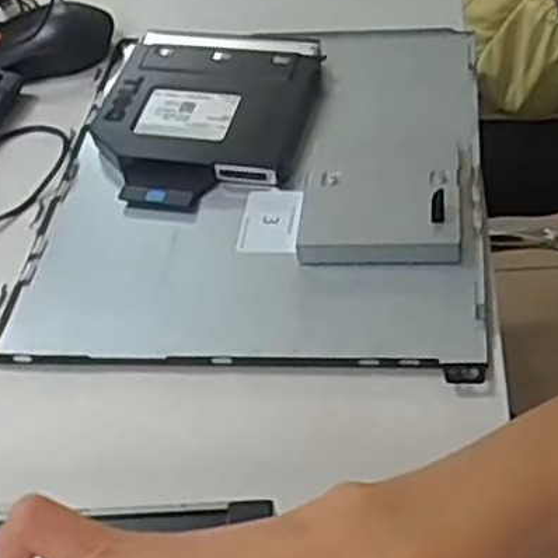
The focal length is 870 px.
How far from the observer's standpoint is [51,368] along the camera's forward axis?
1.563 feet

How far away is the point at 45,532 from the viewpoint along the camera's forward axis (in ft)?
0.900

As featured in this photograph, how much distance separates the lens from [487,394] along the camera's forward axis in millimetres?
431

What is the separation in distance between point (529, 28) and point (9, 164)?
53.2 cm

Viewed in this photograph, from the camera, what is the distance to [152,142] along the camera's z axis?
56.8cm

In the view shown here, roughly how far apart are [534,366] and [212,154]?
0.855m

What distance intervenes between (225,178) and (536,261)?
93.7 centimetres

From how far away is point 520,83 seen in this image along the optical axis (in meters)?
0.886

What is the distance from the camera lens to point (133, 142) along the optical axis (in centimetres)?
57.0

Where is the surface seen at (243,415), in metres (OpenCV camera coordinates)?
(-0.018, 0.069, 0.447)

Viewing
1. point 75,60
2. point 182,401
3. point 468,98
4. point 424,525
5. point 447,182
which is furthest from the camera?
point 75,60

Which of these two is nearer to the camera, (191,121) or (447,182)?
(447,182)

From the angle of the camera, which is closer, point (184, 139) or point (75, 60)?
point (184, 139)

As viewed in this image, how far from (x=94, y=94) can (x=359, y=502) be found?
44.8cm

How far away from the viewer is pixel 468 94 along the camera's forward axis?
1.840 feet

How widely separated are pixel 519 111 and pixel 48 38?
50.9 cm

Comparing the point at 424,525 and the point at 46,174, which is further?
the point at 46,174

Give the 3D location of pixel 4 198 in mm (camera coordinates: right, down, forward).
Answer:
(-173, -52, 572)

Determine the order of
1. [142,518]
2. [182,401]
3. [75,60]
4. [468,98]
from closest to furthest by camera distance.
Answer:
[142,518]
[182,401]
[468,98]
[75,60]

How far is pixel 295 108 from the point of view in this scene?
1.901 ft

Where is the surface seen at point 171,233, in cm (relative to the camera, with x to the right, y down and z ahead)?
(-6.4, -2.8, 53.5)

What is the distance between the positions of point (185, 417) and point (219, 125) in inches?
8.14

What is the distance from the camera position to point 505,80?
2.988 feet
